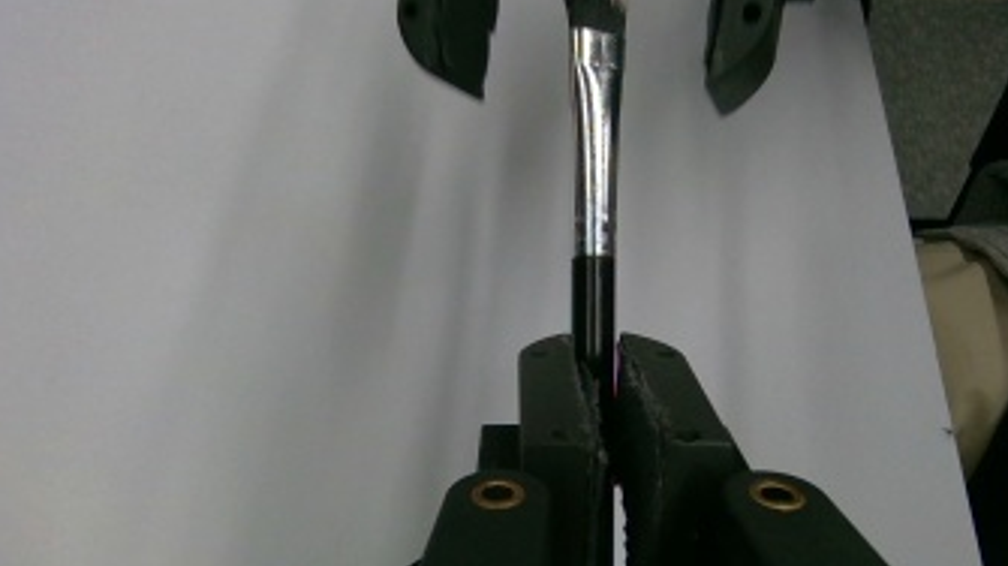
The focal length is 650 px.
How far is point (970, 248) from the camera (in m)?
0.346
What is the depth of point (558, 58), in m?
0.278
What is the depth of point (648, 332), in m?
0.221
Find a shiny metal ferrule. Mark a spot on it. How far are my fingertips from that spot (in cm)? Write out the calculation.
Where the fingertips would meet: at (598, 386), depth: about 11.2 cm
Shiny metal ferrule: at (594, 43), depth: about 9.8 cm
Ahead = object depth - fingertip depth = 9.8 - 11.2 = -1.4 cm
Right of the fingertips: about -0.2 cm
Down from the fingertips: about -5.2 cm
Distance = sqrt(ahead^2 + right^2 + down^2) = sqrt((-1.4)^2 + (-0.2)^2 + (-5.2)^2) = 5.4 cm
